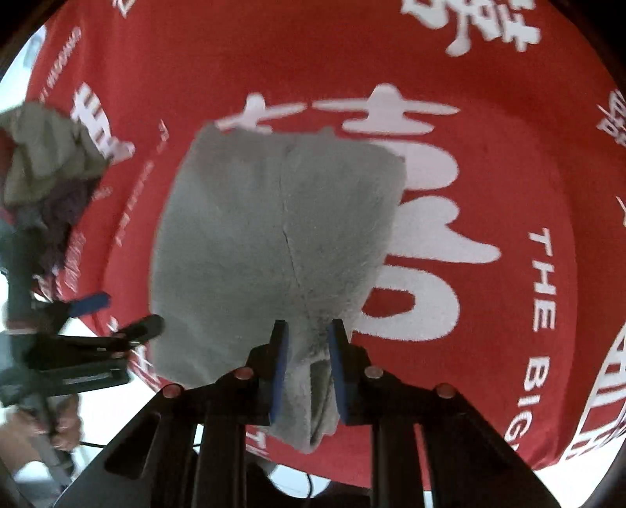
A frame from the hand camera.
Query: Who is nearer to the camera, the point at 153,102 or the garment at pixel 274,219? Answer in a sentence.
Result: Of the point at 153,102 and the garment at pixel 274,219, the camera is closer to the garment at pixel 274,219.
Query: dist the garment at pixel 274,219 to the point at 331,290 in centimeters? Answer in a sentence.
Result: The garment at pixel 274,219 and the point at 331,290 sit about 8.3 cm from each other.
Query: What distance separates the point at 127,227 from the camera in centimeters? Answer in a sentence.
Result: The distance from the camera to the point at 127,227 is 40.3 cm.
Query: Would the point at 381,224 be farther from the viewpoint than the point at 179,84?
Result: Nope.
